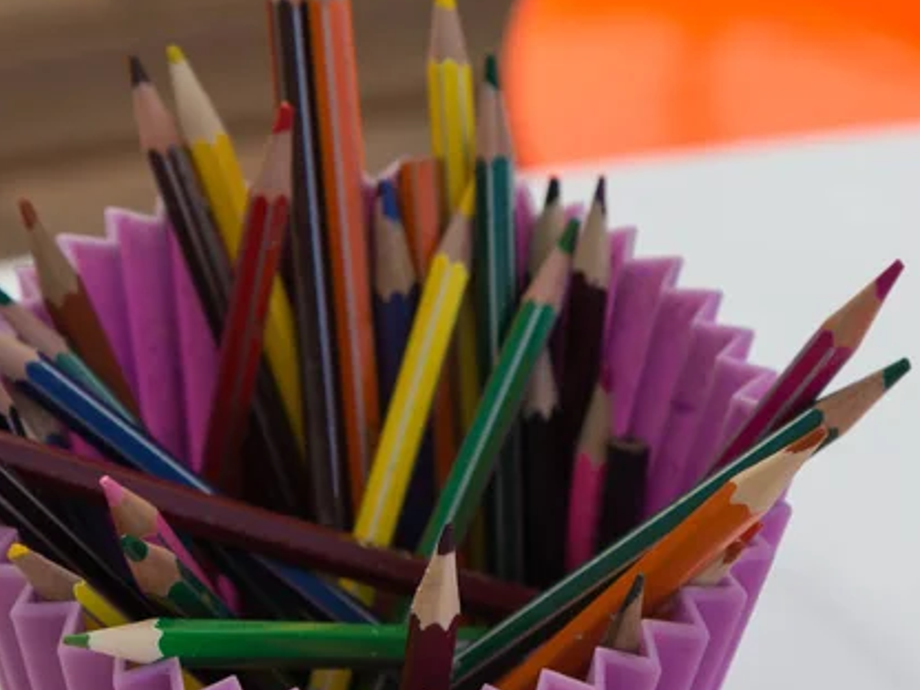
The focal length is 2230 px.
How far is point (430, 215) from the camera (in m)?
0.392
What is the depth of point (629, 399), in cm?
40.0
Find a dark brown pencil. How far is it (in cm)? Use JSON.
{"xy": [306, 233], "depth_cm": 37.9}
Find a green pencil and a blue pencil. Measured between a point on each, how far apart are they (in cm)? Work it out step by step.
Green pencil: pixel (498, 312), depth ≈ 38.5 cm
Blue pencil: pixel (144, 458), depth ≈ 35.3 cm
Difference in the image plane ≈ 6.3 cm
Depth difference = 38.5 − 35.3 = 3.2 cm
Total distance = √(difference in the image plane² + depth difference²) = √(6.3² + 3.2²) = 7.1 cm
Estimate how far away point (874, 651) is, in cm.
45.7
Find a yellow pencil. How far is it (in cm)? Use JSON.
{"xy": [403, 421], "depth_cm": 37.4}
